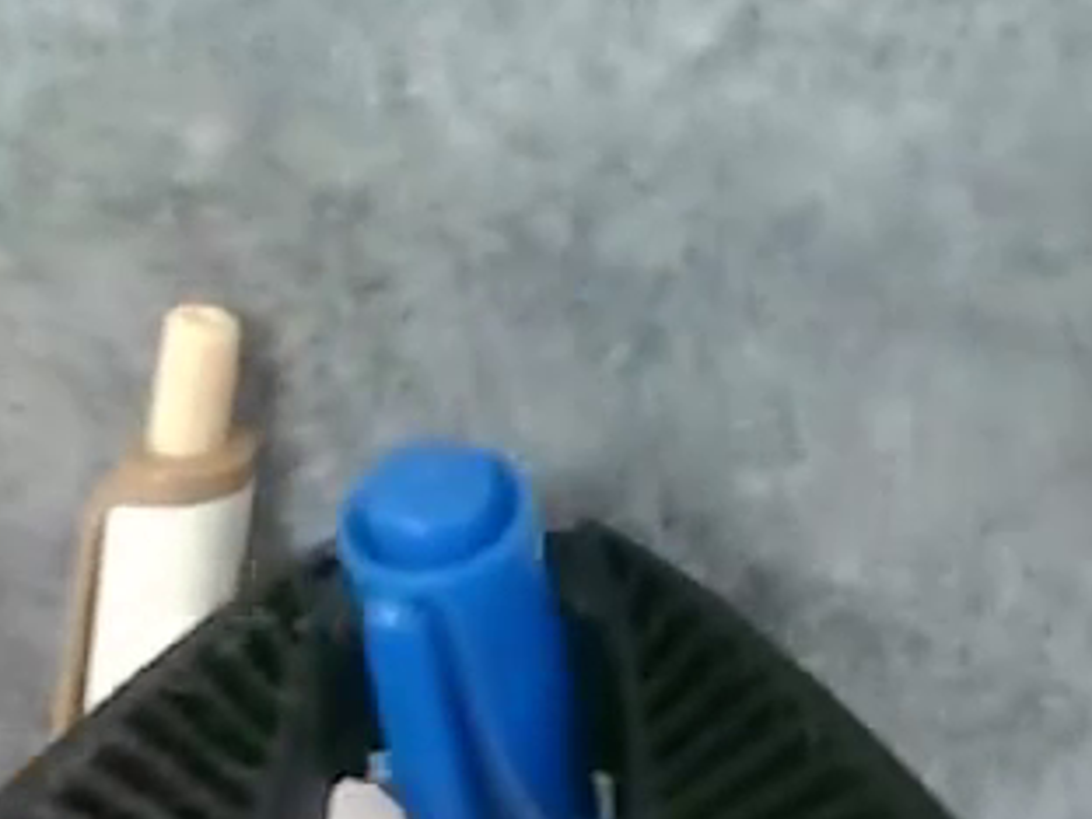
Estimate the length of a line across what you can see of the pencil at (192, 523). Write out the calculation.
Real size ≈ 1.3 cm
Edges: (89, 508), (248, 532)
Apparent size = √((248 - 89)² + (532 - 508)²) = 161 px
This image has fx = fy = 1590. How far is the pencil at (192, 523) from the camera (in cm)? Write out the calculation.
Depth = focal length · real size / apparent size = 1590 · 1.3 / 161 = 12.8 cm
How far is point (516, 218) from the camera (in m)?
0.120
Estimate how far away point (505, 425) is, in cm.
12.7
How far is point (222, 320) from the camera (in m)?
0.122
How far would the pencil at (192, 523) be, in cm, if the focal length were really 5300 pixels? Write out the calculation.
Depth = focal length · real size / apparent size = 5300 · 1.3 / 161 = 42.8 cm
